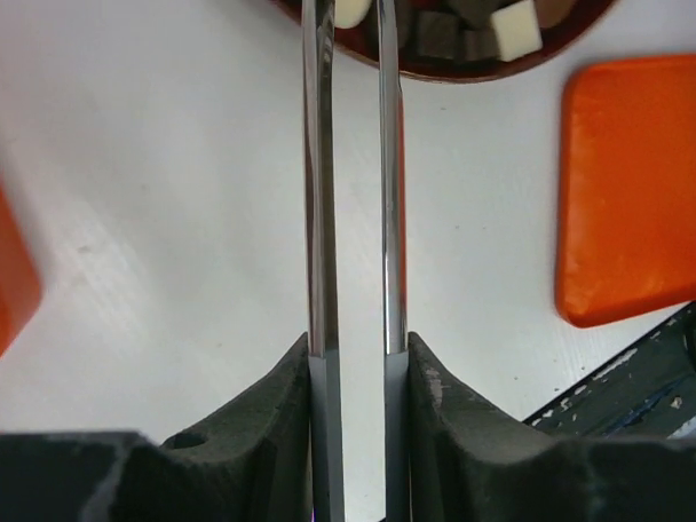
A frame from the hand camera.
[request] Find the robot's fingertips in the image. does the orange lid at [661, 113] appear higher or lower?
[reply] Higher
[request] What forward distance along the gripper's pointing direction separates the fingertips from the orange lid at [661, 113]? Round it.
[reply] 23cm
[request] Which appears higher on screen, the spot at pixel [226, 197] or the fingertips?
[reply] The spot at pixel [226, 197]
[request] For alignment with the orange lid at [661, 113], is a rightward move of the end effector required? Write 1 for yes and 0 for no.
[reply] 1
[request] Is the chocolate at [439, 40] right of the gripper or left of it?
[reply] Right
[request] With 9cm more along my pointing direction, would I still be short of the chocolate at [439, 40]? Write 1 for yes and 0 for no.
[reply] 1
